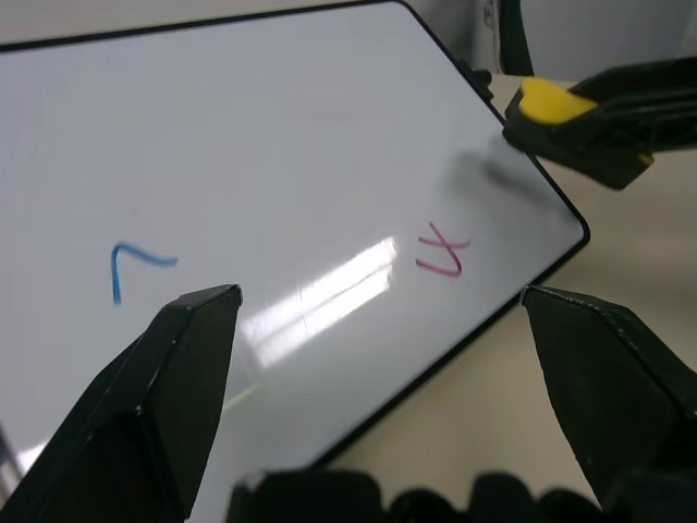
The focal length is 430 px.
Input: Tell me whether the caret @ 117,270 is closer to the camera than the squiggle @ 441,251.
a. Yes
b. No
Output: a
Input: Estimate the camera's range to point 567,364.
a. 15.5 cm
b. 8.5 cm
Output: b
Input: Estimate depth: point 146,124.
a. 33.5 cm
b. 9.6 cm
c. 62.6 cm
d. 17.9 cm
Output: d
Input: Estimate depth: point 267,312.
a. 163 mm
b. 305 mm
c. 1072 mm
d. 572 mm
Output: a
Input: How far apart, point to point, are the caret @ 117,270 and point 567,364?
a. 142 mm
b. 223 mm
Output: a
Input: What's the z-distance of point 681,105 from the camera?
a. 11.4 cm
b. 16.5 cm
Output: b
